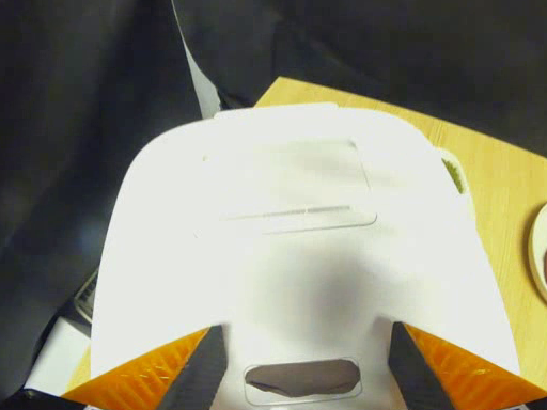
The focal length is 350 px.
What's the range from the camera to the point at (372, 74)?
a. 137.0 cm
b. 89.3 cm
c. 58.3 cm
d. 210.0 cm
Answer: c.
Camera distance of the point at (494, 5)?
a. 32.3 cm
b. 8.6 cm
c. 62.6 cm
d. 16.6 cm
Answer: a.
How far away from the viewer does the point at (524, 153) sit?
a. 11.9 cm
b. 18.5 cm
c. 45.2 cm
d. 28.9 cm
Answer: c.
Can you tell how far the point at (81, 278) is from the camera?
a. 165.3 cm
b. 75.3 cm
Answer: b.
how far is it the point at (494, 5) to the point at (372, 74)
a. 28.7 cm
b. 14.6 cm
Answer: a.
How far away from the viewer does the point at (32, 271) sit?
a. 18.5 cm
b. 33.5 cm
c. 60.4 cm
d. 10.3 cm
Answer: c.
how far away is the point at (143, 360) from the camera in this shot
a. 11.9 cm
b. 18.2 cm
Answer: a.
